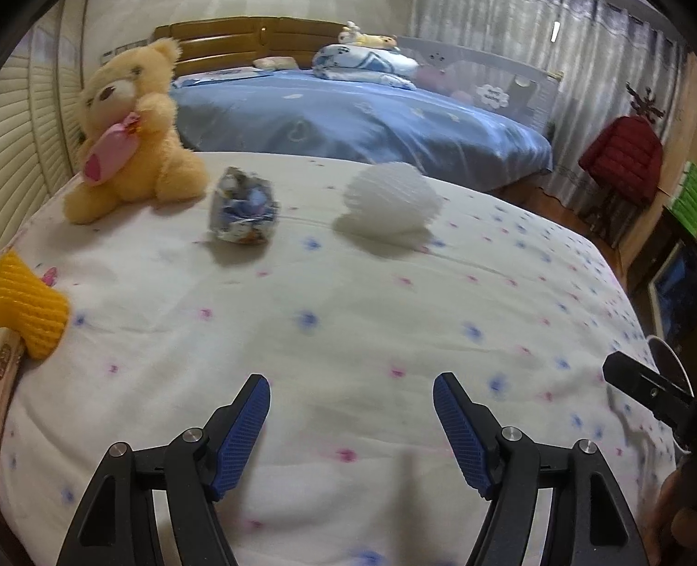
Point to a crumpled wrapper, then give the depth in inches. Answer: (x=243, y=207), 8 inches
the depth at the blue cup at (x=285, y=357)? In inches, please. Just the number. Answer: not in view
